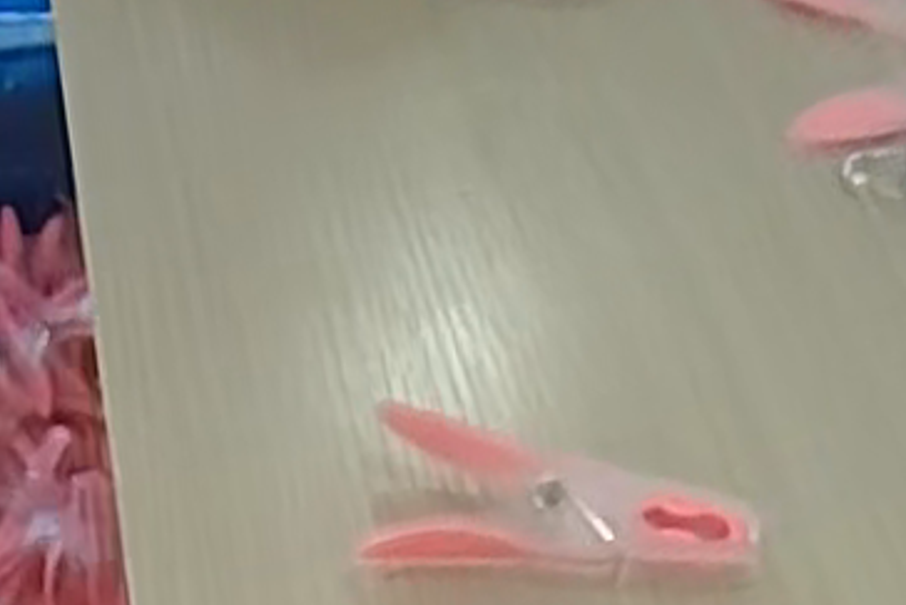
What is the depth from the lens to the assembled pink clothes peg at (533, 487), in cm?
36.5
